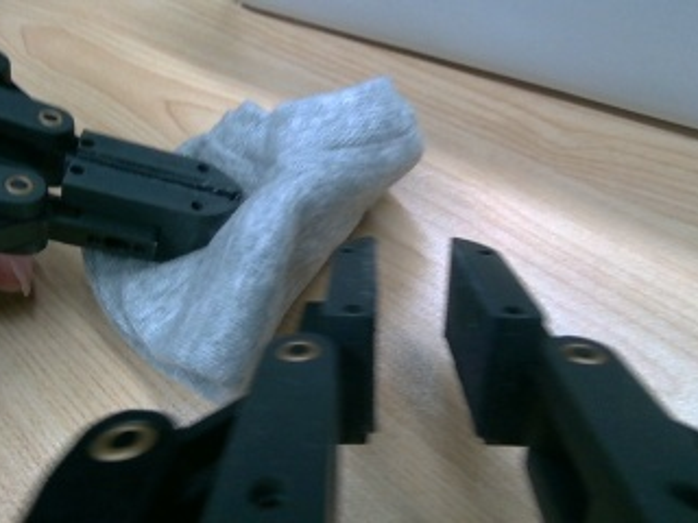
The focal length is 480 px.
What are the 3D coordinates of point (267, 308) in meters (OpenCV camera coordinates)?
(-0.016, 0.009, 0.096)

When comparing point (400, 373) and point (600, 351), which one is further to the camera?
point (400, 373)

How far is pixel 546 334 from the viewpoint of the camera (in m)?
0.071

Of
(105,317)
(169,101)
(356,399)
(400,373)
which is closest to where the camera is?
(356,399)

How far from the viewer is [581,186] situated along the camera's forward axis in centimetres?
14.0

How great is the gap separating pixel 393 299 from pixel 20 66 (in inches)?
8.95

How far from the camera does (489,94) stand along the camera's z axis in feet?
0.551

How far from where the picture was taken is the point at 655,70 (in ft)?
0.432

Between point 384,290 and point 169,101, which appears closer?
point 384,290

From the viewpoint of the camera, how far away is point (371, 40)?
19.8 cm

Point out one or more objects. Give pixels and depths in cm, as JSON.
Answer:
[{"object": "sock", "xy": [282, 205], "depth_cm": 9.4}]

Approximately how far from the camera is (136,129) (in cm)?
19.3

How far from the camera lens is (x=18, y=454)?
0.127 metres

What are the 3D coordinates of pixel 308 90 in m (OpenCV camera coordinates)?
(-0.016, -0.068, 0.188)

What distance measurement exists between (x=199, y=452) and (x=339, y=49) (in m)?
0.179

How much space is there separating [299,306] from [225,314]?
0.096ft

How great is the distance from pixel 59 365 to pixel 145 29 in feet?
0.569

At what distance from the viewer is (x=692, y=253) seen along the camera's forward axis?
122 mm
